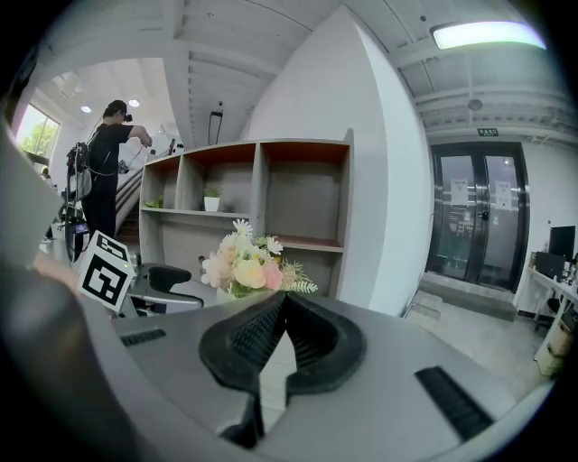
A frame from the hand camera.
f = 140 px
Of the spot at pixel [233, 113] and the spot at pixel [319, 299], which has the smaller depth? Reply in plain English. The spot at pixel [319, 299] is nearer the lens.
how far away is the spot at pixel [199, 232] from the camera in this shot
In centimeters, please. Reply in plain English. Roughly 55.0 centimeters from the viewpoint.
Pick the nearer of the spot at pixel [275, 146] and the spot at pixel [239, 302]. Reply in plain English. The spot at pixel [239, 302], it seems.
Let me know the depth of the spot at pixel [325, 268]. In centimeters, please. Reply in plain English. Close to 47.0 centimeters.
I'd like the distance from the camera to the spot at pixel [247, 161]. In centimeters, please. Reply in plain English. Approximately 49.7 centimeters.
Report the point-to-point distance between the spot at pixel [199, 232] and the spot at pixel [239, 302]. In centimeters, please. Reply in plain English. They're about 60.0 centimeters apart.
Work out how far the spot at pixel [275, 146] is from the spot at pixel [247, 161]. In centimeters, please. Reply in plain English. Looks like 18.0 centimeters.
